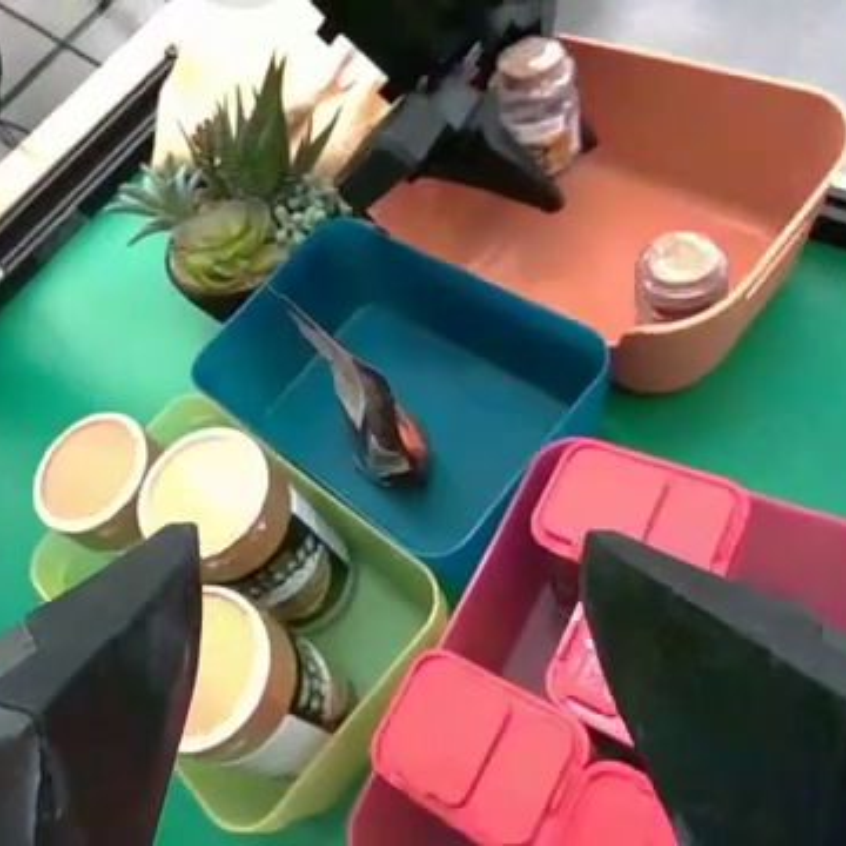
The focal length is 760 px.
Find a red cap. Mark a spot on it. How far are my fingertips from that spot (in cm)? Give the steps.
Where the fingertips would meet: at (400, 559), depth ~ 10.9 cm
Red cap: at (480, 750), depth ~ 24.3 cm
Forward = object depth - fingertip depth = 24.3 - 10.9 = 13.4 cm
Right of the fingertips ~ 3.9 cm
Down from the fingertips ~ 8.5 cm
Straight-line distance = sqrt(forward**2 + right**2 + down**2) = sqrt(13.4**2 + 3.9**2 + 8.5**2) = 16.3 cm
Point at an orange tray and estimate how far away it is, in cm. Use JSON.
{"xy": [724, 142], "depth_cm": 38.3}
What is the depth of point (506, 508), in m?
0.313
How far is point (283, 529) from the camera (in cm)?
30.8
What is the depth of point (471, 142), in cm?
36.6
